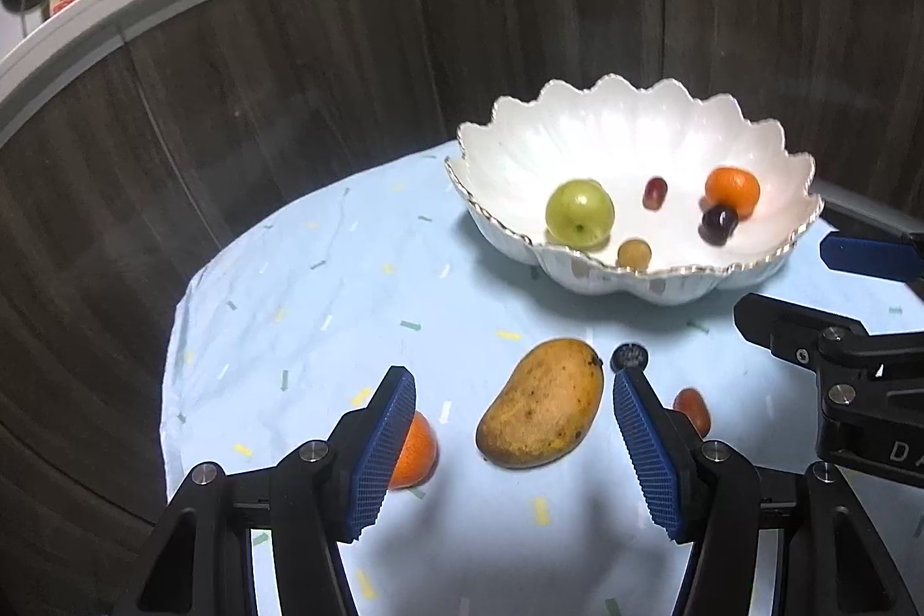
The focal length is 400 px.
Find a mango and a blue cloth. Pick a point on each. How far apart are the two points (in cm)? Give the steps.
Mango: pixel (540, 402), depth ≈ 18.0 cm
Blue cloth: pixel (291, 324), depth ≈ 26.7 cm
Gap in the image plane ≈ 18.1 cm
Depth gap = 26.7 − 18.0 = 8.7 cm
Straight-line distance = √(gap in the image plane² + depth gap²) = √(18.1² + 8.7²) = 20.1 cm
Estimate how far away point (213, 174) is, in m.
0.356
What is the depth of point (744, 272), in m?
0.188
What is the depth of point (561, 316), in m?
0.252
